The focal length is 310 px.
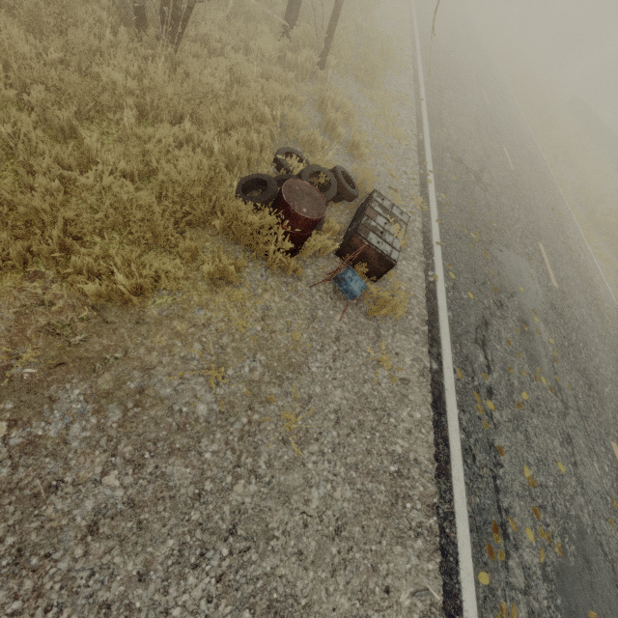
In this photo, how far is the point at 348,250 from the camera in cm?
452

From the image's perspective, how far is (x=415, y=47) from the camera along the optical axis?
1217 cm

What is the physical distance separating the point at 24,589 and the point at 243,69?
7.01 metres

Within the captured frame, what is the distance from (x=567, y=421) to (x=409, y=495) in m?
3.45

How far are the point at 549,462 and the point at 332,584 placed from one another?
142 inches

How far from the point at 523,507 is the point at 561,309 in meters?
4.87

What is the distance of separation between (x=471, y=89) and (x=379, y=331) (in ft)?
45.4

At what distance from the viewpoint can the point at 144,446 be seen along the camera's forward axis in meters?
2.54

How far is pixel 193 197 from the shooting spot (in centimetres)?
371

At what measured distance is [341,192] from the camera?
15.9 feet

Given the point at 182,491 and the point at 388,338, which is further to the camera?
the point at 388,338

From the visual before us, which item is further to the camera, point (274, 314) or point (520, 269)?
point (520, 269)

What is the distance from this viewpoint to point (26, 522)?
2.12m

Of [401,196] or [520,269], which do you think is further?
[520,269]

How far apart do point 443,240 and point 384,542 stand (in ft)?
16.6

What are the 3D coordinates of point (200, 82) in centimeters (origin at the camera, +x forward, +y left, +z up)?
(480, 169, 352)

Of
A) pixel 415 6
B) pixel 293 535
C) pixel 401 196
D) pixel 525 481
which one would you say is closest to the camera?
pixel 293 535

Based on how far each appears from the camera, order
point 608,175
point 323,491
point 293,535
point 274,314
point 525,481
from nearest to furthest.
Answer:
point 293,535, point 323,491, point 274,314, point 525,481, point 608,175

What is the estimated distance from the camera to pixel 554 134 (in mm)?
16938

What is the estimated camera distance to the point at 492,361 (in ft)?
16.0

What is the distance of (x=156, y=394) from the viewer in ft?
9.05

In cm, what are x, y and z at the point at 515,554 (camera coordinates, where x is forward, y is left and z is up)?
(344, -229, -273)

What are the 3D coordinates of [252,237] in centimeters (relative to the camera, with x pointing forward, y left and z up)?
(367, 67, 85)
